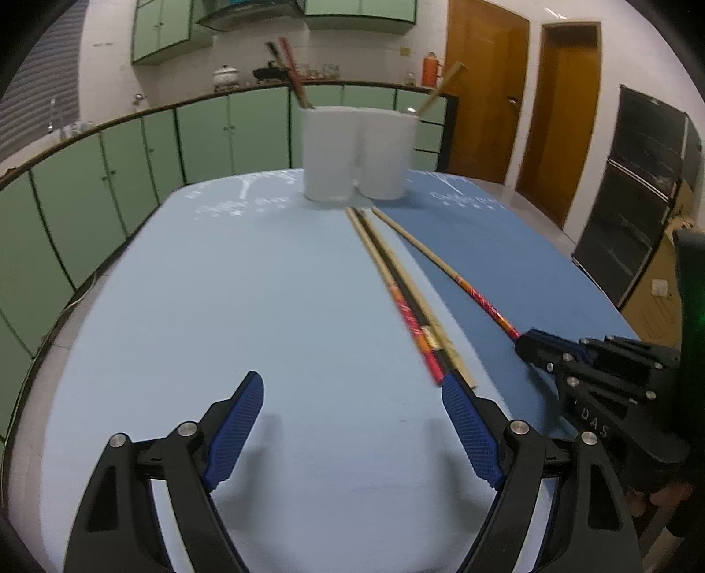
- How far into the scene is the single red-and-bamboo chopstick at (445, 269), counting from the camera in millimetres? Just the number.
= 232
- What's the camera's distance to the point at (491, 198) in millimetres? Just the number.
= 409
- camera-to-point at (532, 168) minus camera-to-point at (406, 204) in millimetres? Just the number.
= 1738
- Find the distance between the white two-compartment holder at (359, 152) and the camera. Give it in millimetres. Just the number.
= 306
